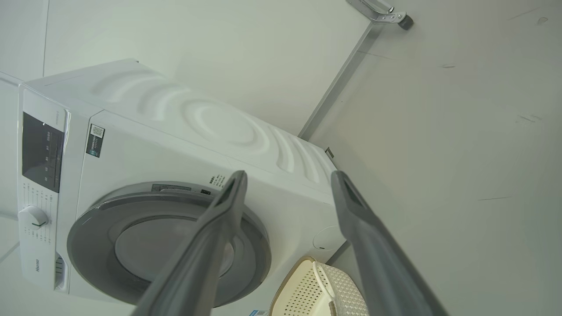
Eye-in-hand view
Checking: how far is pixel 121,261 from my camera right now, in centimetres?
55.2 cm
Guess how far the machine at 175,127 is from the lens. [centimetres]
48.5 cm
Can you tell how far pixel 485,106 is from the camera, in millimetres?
435 mm
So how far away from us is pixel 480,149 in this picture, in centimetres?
41.7 cm
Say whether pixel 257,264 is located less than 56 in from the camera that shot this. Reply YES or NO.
YES
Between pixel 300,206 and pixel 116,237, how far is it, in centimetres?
44.9 cm
